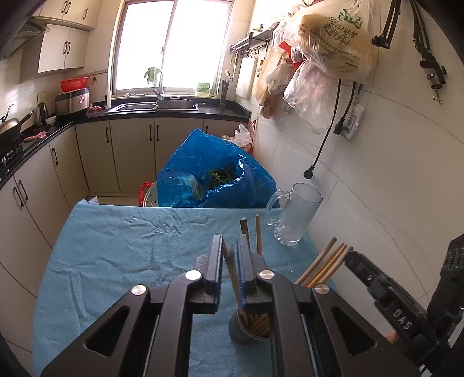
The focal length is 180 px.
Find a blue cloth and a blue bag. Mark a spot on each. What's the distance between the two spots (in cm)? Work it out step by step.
Blue cloth: at (108, 249), depth ≈ 32.9 cm
Blue bag: at (187, 179), depth ≈ 69.2 cm
Difference across the image ≈ 21.6 cm
Depth difference = 69.2 - 32.9 = 36.3 cm
Straight-line distance = √(difference across the image² + depth difference²) = √(21.6² + 36.3²) = 42.2 cm
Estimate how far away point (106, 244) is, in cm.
33.6
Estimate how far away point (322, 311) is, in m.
0.052
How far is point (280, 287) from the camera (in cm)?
6.9
